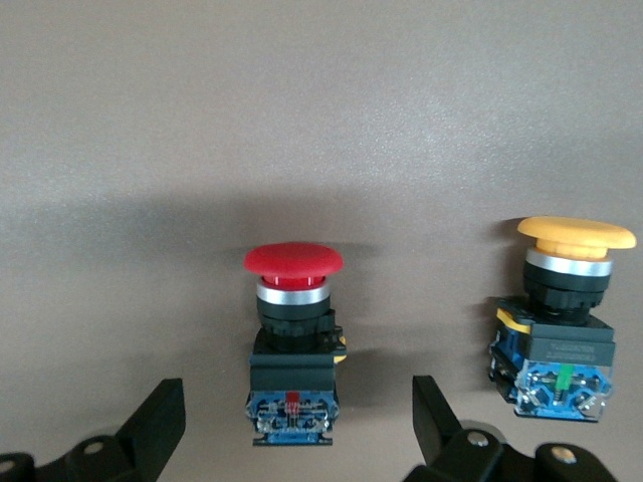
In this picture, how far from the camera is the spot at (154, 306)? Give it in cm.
about 17.3 centimeters
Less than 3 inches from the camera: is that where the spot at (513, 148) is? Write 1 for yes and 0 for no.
0
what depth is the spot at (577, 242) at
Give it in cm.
about 13.8 centimeters
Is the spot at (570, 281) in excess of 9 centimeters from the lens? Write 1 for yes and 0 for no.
1
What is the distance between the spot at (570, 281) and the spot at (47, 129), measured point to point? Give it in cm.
about 21.7 centimeters
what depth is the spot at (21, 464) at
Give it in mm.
about 96 millimeters
